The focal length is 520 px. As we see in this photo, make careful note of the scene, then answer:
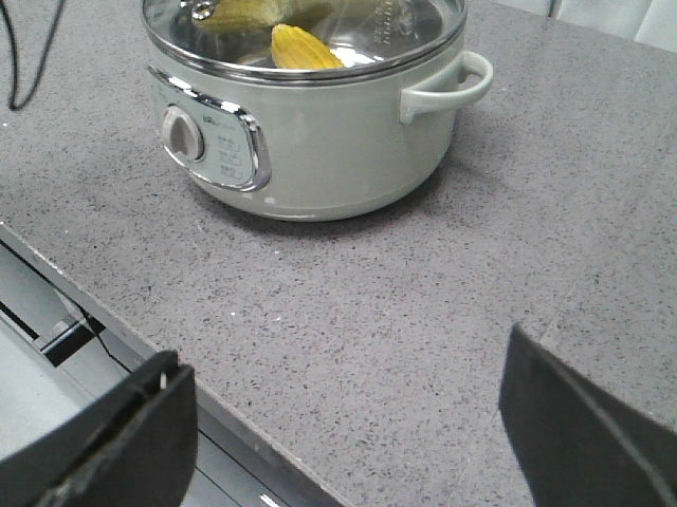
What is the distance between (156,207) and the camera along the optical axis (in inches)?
17.10

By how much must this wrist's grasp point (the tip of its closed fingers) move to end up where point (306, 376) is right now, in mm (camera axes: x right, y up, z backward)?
(-21, -53, -212)

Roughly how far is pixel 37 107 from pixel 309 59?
30.6cm

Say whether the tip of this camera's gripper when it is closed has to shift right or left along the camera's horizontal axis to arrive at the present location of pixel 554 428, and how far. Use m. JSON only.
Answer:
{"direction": "right", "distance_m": 0.035}

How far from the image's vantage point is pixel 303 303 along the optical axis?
36.7 cm

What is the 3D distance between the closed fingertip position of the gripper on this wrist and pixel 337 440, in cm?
20.2

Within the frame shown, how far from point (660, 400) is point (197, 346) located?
290 millimetres

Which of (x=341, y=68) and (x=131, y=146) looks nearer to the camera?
(x=341, y=68)

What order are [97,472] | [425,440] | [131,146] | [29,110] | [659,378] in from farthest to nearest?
1. [29,110]
2. [131,146]
3. [659,378]
4. [425,440]
5. [97,472]

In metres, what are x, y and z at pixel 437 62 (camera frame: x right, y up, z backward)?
(0.067, 0.117, -0.342)

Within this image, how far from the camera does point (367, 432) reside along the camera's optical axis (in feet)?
1.00

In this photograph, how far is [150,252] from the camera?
1.313 feet

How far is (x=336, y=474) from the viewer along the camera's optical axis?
288 mm

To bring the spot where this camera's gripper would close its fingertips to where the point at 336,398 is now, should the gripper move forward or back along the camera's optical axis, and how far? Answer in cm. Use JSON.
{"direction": "forward", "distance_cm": 20.2}

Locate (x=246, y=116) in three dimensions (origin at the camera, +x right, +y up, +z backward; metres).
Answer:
(-0.056, 0.078, -0.328)

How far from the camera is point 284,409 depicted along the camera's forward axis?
0.31 meters

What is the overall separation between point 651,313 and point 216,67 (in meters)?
0.33

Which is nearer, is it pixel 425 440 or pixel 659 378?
pixel 425 440

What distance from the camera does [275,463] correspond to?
30.3 cm

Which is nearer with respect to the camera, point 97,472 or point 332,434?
point 97,472

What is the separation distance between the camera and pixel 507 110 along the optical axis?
0.53 m

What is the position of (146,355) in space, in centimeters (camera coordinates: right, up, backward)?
(-12.8, -7.7, -35.5)

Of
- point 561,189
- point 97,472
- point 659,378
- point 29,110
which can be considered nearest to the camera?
point 97,472

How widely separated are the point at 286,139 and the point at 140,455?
270mm

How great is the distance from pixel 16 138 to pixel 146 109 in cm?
12.1

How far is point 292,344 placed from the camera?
344 millimetres

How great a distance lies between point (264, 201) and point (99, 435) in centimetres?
30.5
